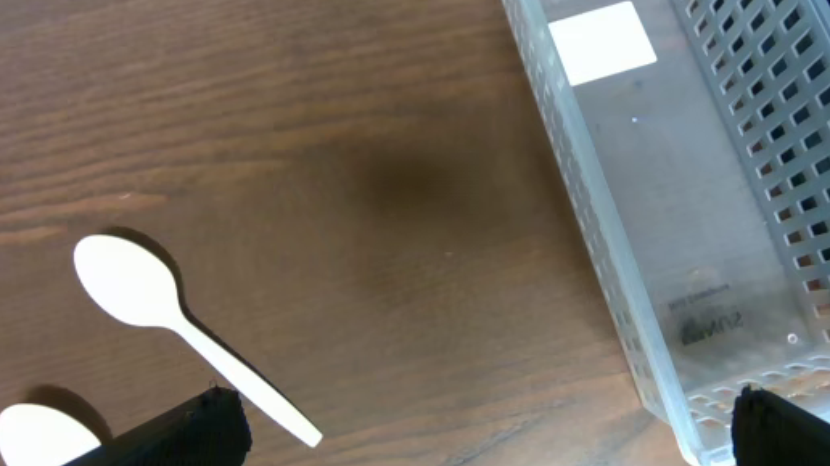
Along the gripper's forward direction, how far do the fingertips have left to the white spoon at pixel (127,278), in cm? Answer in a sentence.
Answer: Projected onto the approach axis, the distance from the fingertips to the white spoon at pixel (127,278) comes to 17.8 cm.
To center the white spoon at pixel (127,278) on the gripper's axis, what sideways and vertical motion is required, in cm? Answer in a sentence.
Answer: Aligning the claw with the white spoon at pixel (127,278) in gripper coordinates takes 19.9 cm left and 7.8 cm down.
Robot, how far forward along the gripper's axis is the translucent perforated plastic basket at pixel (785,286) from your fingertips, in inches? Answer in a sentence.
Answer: Ignoring sideways offset, the translucent perforated plastic basket at pixel (785,286) is ahead of the fingertips along the tool axis by 7.0 in.
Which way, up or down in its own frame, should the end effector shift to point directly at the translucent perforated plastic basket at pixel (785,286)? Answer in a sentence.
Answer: In the gripper frame, pointing straight at the translucent perforated plastic basket at pixel (785,286) requires the gripper to move down.
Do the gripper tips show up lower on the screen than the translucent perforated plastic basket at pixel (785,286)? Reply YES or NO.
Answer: YES.
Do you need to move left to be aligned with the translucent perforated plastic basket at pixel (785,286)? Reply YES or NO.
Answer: NO
